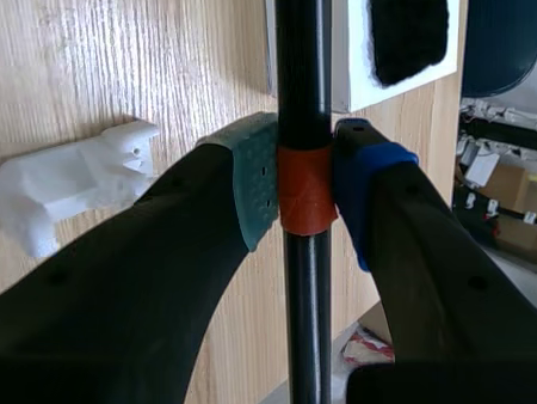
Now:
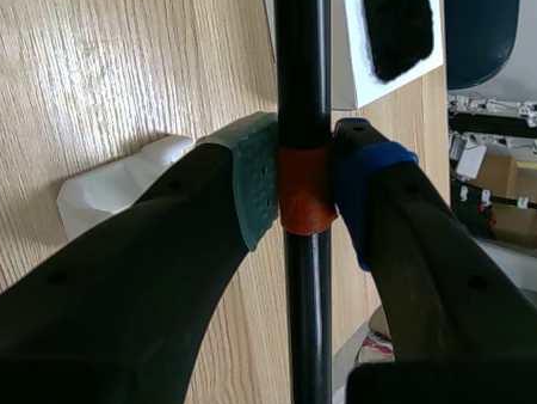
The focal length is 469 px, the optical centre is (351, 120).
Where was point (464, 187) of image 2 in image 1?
[472, 194]
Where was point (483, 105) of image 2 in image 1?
[501, 114]
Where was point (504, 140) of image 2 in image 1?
[518, 151]
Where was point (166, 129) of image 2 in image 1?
[134, 113]
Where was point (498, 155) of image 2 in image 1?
[510, 166]
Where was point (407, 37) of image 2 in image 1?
[416, 39]
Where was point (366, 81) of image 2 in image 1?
[365, 83]
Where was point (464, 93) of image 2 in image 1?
[483, 99]
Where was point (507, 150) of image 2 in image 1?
[521, 161]
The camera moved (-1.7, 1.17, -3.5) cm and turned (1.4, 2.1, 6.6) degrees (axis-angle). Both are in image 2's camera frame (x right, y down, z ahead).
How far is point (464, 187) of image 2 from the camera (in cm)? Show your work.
Match in image 1: (472, 194)
Lens distortion: small
Corrected for the turn = (472, 194) rotated by (-1.4, -2.1, -6.6) degrees = (463, 192)
Parallax in y = 192 - 187 = 5 px, too small to triangulate
Estimated depth ≈ 183.8 cm
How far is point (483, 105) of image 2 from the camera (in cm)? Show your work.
Match in image 1: (501, 114)
Lens distortion: small
Corrected for the turn = (501, 114) rotated by (-1.4, -2.1, -6.6) degrees = (481, 109)
Parallax in y = 109 - 105 = 4 px, too small to triangulate
Estimated depth ≈ 184.3 cm
